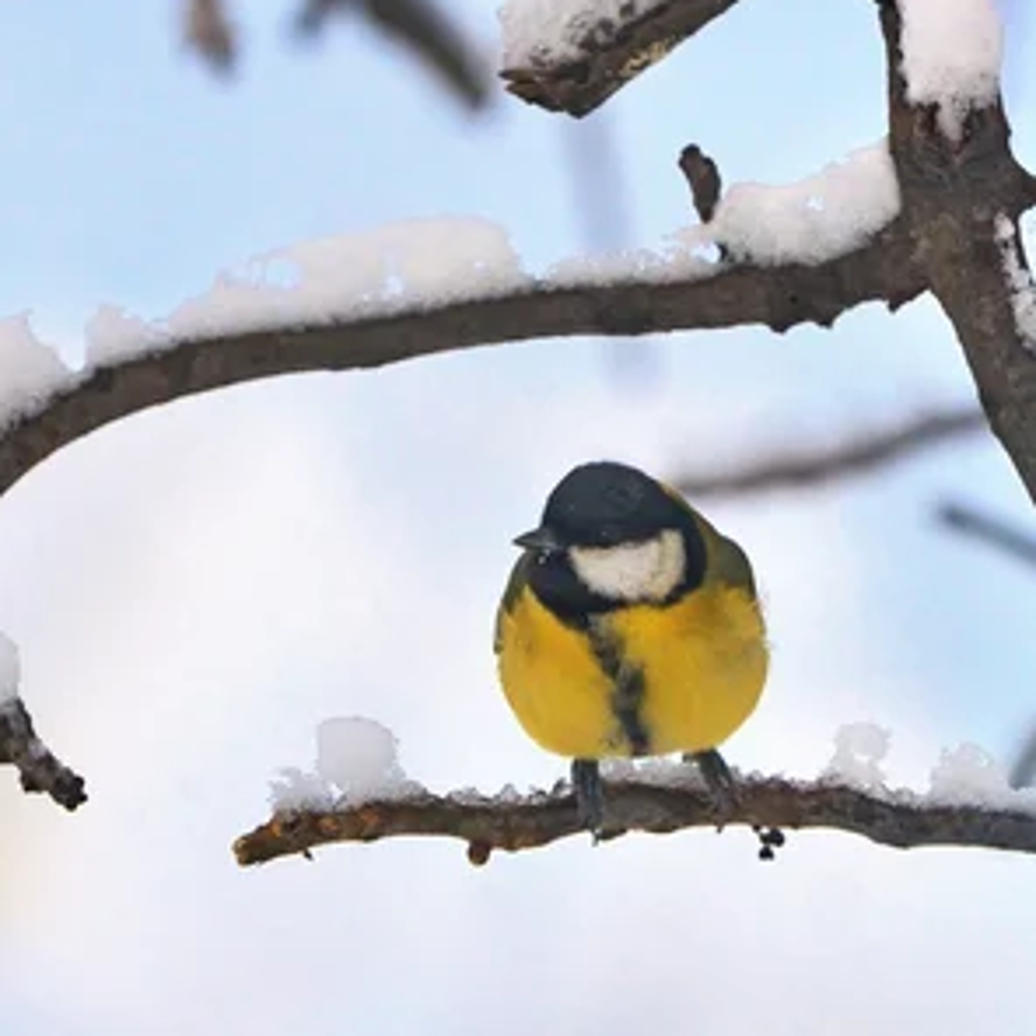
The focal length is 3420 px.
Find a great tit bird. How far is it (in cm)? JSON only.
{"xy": [628, 628], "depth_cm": 82.9}
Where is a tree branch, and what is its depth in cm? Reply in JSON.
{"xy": [712, 810], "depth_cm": 68.9}
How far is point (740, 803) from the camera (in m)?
0.68
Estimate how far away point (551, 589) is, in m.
0.84
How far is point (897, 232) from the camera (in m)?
0.67
